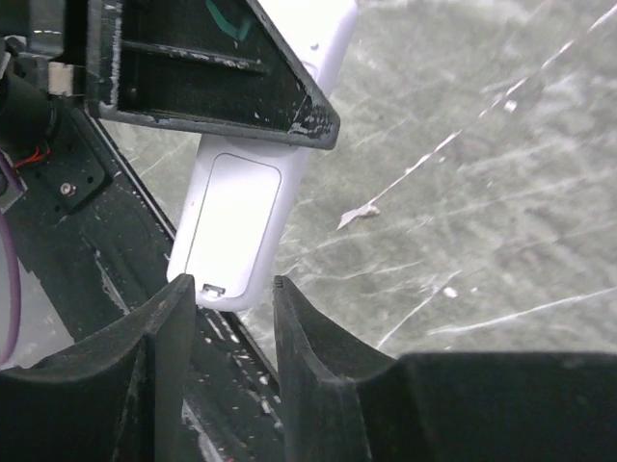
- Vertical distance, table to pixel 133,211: 0 cm
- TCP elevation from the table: 17 cm
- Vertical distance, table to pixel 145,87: 20 cm
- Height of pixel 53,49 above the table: 22 cm
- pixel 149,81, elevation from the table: 20 cm
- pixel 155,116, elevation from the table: 20 cm
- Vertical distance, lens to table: 32 cm
